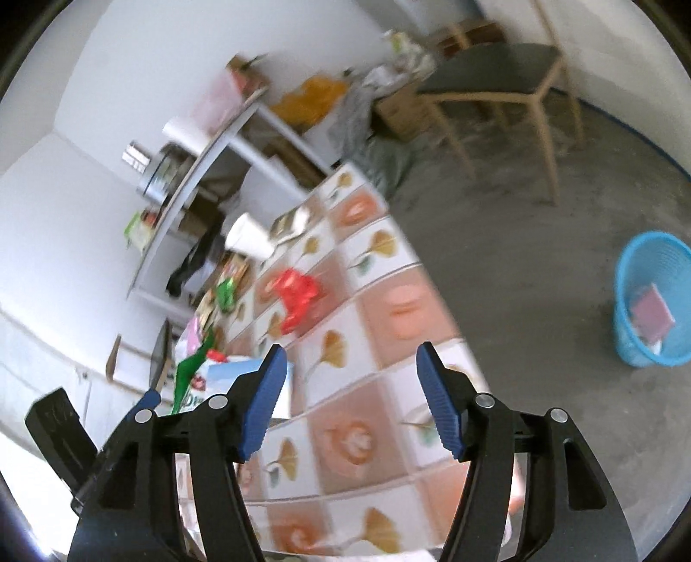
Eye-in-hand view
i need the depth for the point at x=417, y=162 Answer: 43.8 inches
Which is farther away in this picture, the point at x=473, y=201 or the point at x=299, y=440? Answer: The point at x=473, y=201
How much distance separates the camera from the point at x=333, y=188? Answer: 18.2 inches
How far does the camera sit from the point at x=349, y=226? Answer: 14.6 inches
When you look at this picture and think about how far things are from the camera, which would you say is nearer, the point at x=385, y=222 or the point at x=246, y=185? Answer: The point at x=385, y=222
